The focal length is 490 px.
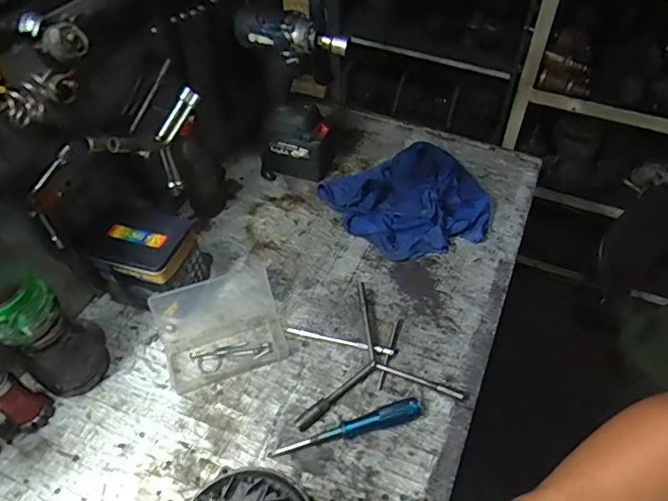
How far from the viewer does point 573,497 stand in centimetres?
38.6

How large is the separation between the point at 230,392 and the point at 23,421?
0.242 metres

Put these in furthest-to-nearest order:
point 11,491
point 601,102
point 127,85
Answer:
1. point 601,102
2. point 127,85
3. point 11,491

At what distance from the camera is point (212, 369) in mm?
703

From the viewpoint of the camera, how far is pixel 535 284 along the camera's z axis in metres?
1.966

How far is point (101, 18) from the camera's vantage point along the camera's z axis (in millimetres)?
616

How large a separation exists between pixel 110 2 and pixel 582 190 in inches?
59.04

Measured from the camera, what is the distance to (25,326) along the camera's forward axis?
561mm

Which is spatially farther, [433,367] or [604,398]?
[604,398]

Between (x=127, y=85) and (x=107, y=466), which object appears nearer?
(x=107, y=466)

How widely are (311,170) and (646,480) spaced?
0.703 meters

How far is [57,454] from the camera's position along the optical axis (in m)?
0.640

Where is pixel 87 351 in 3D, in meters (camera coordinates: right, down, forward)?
(-0.309, 0.128, 0.652)

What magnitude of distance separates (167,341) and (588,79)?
1.444m

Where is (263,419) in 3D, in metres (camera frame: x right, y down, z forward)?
(-0.091, 0.223, 0.658)

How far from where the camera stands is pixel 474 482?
5.109 feet

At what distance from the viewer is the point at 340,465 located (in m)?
0.618

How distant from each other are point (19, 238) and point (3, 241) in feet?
0.075

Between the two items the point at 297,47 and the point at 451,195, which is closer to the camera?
the point at 297,47

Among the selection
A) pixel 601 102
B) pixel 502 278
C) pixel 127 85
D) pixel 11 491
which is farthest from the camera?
pixel 601 102

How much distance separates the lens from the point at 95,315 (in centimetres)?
76.7

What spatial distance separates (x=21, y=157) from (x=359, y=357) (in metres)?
0.477

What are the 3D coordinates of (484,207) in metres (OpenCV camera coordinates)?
(0.280, -0.079, 0.896)
